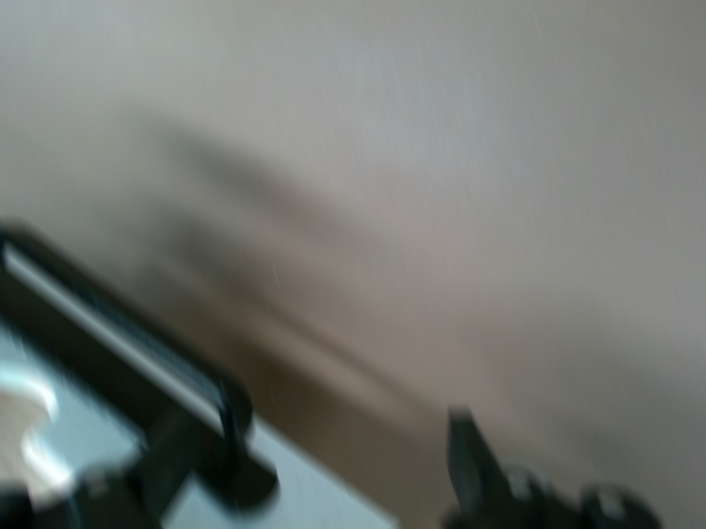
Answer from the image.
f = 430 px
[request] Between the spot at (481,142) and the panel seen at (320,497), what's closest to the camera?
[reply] The panel seen at (320,497).
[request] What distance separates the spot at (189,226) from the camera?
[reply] 13 inches.
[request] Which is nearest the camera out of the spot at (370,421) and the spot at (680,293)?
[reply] The spot at (680,293).
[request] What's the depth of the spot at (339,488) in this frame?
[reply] 7 inches.
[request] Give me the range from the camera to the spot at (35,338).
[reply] 7 inches.
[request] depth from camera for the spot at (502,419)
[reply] 11 inches.
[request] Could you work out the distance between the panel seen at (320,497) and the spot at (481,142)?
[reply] 8 inches.
